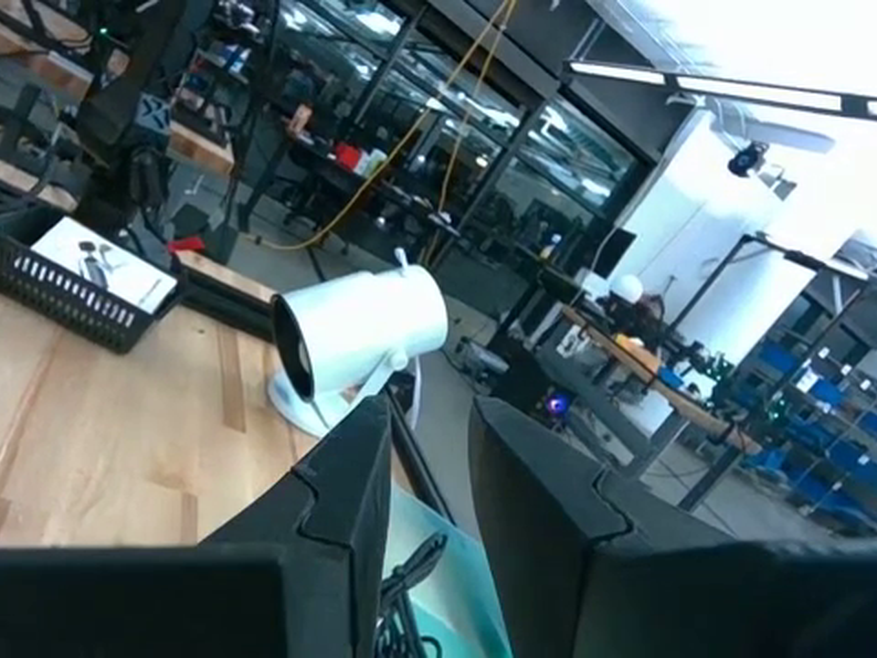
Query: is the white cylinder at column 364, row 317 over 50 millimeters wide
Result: Yes
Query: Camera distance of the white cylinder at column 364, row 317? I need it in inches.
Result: 21.6 inches.
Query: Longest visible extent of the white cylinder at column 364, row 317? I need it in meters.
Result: Maybe 0.170 meters.
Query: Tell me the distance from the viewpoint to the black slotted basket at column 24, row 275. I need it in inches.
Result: The camera is 18.5 inches from the black slotted basket at column 24, row 275.
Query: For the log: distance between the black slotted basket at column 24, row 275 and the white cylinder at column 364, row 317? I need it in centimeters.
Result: I get 28.1 centimeters.
